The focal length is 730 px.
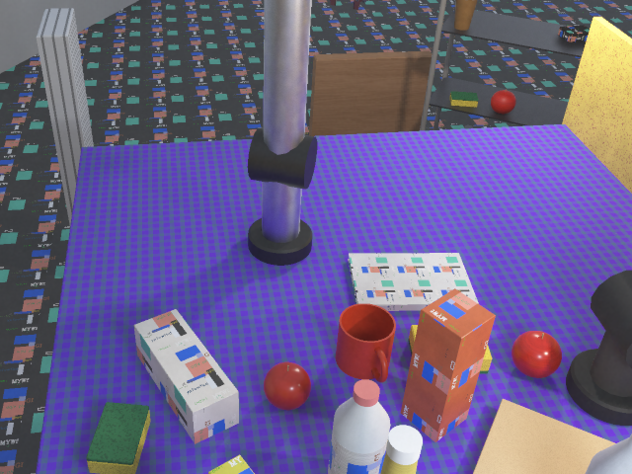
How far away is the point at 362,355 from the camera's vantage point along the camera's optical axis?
1066mm

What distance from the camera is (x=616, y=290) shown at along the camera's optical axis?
1013mm

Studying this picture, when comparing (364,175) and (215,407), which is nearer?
(215,407)

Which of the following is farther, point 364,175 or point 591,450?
point 364,175

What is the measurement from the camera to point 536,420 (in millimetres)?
1023

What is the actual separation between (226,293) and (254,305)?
0.183 feet

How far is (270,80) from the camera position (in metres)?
1.116

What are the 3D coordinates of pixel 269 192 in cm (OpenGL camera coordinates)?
(-8.1, 7.7, -124.1)

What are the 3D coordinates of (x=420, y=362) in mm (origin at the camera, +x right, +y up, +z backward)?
(138, -167, -972)

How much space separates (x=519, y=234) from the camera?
4.666 ft

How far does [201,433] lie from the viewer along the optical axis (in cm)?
97.7

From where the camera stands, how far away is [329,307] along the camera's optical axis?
122.1cm

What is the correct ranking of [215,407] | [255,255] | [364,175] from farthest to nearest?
1. [364,175]
2. [255,255]
3. [215,407]

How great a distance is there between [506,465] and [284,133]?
58.8cm

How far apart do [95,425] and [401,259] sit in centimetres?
60.4

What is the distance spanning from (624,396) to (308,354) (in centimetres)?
45.8

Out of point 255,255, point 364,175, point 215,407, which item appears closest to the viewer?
point 215,407

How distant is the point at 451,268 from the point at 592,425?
0.360 meters

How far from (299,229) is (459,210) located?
1.151 feet

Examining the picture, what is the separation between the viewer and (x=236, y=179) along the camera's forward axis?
1.524 m

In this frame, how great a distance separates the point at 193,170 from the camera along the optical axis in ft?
5.060

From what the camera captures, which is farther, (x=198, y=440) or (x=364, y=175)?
(x=364, y=175)

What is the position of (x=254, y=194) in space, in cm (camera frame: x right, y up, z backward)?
(-12.7, 8.8, -148.3)
